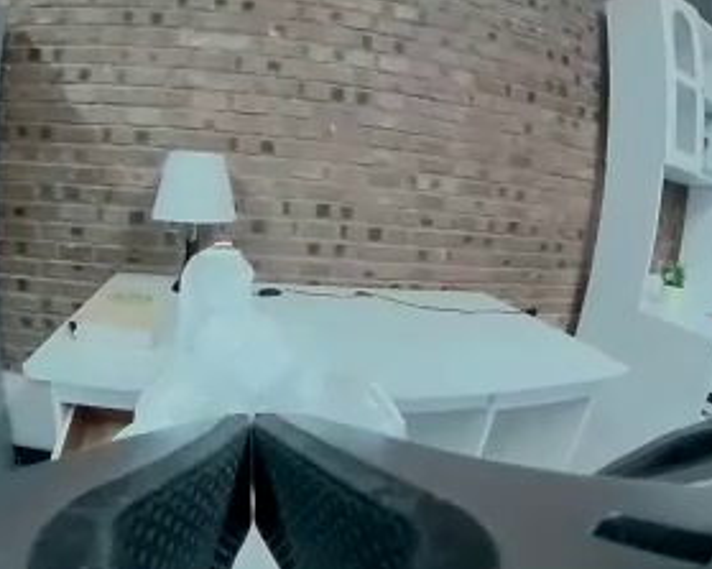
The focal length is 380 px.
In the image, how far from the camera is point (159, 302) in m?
0.709

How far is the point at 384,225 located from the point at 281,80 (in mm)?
554

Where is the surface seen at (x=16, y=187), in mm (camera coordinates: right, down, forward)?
(-963, -266, 801)

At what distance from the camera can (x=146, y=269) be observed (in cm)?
101.7

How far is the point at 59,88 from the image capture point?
776 millimetres

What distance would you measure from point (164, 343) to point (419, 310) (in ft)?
2.354

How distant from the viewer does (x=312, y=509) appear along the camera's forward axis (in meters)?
0.087

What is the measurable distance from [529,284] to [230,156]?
1.223m

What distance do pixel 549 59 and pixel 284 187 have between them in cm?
116.3

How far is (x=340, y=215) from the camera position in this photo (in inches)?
46.92

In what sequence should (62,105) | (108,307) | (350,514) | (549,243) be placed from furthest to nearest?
(549,243) > (62,105) > (108,307) > (350,514)

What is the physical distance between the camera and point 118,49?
2.666 feet

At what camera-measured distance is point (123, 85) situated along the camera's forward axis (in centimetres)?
84.8

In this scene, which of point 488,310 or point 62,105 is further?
point 488,310

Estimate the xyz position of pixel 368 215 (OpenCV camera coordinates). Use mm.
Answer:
(44, -216, 1226)

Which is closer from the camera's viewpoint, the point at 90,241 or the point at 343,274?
the point at 90,241

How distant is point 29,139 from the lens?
30.68 inches

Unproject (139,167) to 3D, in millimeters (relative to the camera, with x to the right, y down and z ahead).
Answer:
(-601, -330, 930)

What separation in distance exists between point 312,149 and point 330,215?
0.211 meters

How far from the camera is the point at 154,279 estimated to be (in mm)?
988

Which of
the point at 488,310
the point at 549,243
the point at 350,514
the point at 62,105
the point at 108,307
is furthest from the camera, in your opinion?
the point at 549,243

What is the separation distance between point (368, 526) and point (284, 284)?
3.709 feet
